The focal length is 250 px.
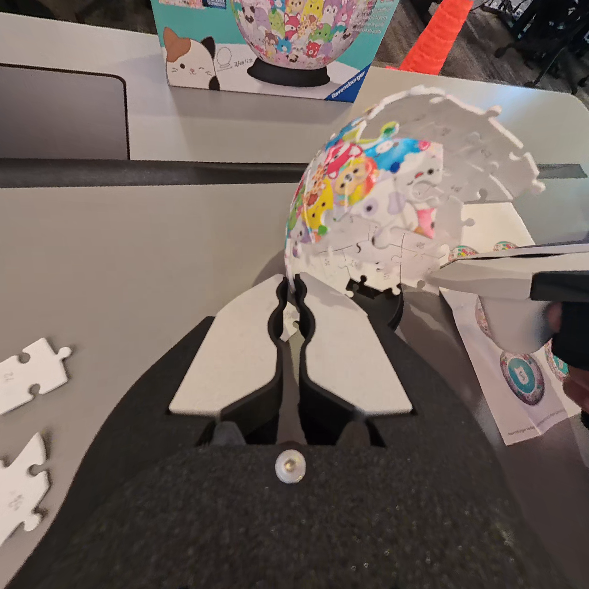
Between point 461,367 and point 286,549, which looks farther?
point 461,367

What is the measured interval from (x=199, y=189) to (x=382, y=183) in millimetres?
160

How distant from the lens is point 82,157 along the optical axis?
181mm

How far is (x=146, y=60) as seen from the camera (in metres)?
0.23

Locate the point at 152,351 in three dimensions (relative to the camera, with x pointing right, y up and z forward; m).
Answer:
(-0.085, -0.035, 0.149)

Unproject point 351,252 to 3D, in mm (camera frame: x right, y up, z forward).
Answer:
(41, 30, 178)

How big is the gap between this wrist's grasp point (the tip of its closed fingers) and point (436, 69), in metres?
1.89

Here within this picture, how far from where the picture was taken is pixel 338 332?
87 mm

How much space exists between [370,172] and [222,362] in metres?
0.08

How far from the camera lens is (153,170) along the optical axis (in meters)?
0.19

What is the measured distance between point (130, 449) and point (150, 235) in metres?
0.15

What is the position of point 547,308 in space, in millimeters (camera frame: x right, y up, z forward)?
(138, -7, 135)

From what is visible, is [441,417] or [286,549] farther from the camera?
[441,417]

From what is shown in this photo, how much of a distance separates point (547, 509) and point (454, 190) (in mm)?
227

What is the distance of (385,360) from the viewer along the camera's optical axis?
0.252ft

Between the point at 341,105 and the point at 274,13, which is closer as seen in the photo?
the point at 274,13

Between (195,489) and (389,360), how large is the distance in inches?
2.32

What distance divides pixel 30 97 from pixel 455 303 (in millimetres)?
373

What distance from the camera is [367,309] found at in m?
0.18

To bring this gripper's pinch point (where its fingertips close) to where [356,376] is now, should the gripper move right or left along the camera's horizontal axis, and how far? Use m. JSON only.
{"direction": "right", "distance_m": 0.019}

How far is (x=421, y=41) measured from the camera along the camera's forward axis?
1.30 meters

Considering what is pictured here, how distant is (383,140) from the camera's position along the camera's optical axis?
8.5 cm

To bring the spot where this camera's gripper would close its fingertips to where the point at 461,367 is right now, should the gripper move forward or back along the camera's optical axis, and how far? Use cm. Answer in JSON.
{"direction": "forward", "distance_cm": 5.2}

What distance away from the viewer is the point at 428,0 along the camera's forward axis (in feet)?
5.96

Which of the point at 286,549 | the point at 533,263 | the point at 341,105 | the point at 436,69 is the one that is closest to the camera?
the point at 286,549

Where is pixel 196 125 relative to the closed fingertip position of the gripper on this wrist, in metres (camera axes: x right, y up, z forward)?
(-0.084, 0.137, 0.072)

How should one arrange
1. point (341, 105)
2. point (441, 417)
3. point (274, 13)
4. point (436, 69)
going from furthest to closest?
point (436, 69)
point (341, 105)
point (274, 13)
point (441, 417)
